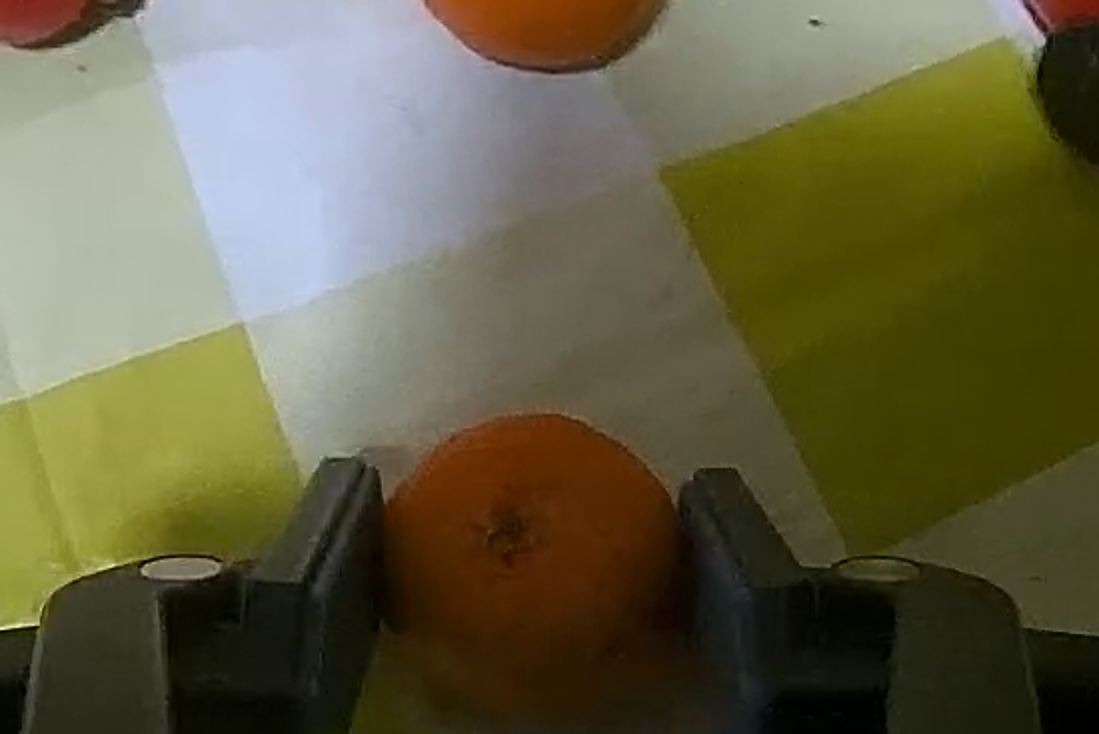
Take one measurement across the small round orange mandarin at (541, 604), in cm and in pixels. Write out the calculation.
Physical size ≈ 3.0 cm
Endpoints: (518, 415), (556, 717)
Size in pixels = sqrt((556 - 518)^2 + (717 - 415)^2) = 304 px
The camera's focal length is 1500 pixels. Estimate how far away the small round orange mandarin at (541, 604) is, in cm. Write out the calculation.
Depth = focal length * physical size / size in pixels = 1500 * 3.0 / 304 = 14.8 cm
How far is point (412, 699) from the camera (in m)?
0.161
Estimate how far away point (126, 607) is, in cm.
9.8
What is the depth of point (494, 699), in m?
0.140
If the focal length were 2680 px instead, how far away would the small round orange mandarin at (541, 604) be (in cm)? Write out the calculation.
Depth = focal length * physical size / size in pixels = 2680 * 3.0 / 304 = 26.4 cm
